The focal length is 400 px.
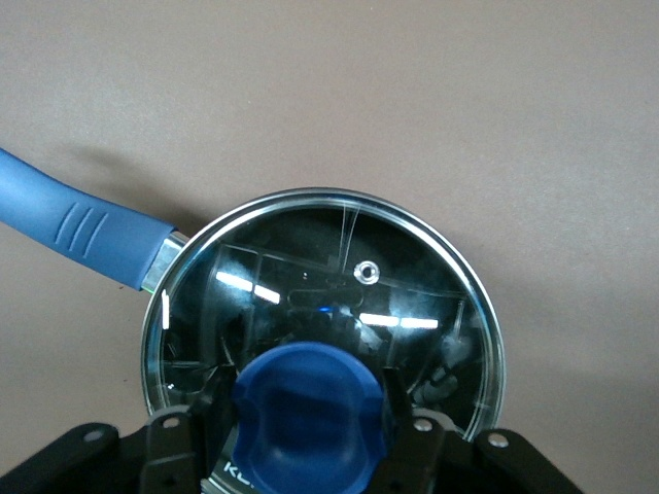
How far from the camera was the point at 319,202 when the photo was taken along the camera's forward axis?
184mm

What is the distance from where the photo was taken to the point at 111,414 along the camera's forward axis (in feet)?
0.934

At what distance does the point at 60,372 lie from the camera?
28.4 cm

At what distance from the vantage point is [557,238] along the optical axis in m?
0.257

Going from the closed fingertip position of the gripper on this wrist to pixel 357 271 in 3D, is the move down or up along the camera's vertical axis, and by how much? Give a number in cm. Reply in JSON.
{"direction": "up", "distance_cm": 5.3}

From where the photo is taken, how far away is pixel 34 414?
0.944ft

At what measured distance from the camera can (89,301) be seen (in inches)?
10.97

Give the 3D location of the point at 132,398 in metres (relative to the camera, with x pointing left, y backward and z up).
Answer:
(0.143, -0.283, -0.105)

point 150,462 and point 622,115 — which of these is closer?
point 150,462

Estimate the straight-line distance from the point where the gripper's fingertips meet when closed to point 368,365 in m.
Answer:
0.036

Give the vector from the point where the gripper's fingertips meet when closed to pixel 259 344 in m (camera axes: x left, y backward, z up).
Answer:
(0.025, -0.027, 0.018)

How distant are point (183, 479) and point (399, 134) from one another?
22.6cm

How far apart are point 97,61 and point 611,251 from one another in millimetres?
361

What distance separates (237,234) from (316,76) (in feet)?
0.431

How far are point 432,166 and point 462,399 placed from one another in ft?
0.472

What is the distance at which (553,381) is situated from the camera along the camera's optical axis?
0.265m

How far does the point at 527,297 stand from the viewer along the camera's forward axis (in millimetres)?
262

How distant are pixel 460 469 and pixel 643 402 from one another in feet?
0.786

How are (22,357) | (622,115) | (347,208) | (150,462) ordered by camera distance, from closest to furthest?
(150,462), (347,208), (622,115), (22,357)

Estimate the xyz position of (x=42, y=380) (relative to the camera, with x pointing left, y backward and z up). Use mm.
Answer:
(209, -285, -93)

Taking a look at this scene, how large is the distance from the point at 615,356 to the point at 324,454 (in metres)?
0.221

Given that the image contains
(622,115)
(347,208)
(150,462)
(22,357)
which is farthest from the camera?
(22,357)

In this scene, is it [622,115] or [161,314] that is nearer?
[161,314]

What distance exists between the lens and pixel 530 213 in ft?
0.843

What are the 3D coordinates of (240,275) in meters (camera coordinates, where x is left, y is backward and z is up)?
(0.044, -0.191, -0.011)

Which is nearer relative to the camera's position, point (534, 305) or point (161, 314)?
point (161, 314)

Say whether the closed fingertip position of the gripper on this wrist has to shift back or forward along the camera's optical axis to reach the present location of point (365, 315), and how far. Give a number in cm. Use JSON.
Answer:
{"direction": "forward", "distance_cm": 2.3}
